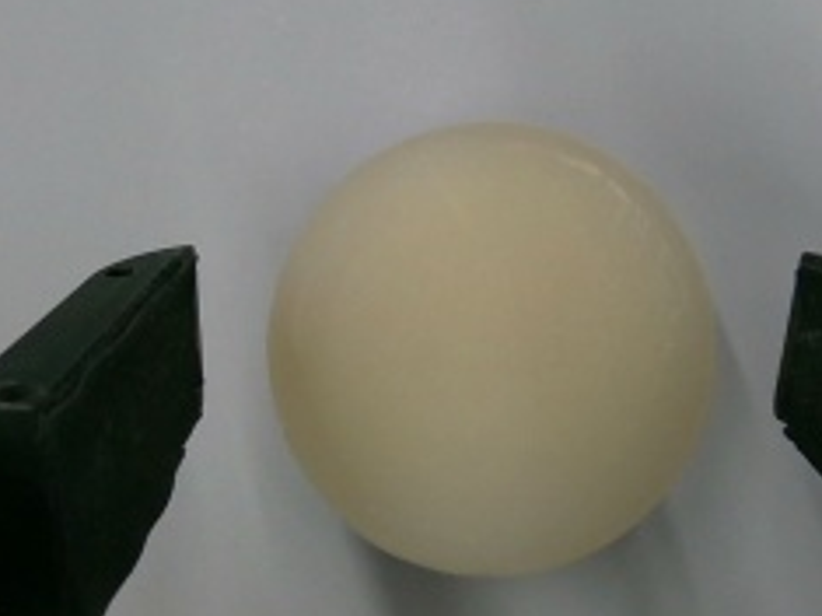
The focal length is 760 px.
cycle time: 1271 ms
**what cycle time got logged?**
1271 ms

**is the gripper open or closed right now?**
It's open, with a wide gap between the two jaws.

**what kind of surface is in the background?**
plain light grey or white surface

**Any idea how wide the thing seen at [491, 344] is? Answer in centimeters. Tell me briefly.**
6.4 centimeters wide.

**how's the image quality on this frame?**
It's soft and a bit grainy, with dim, diffuse lighting.

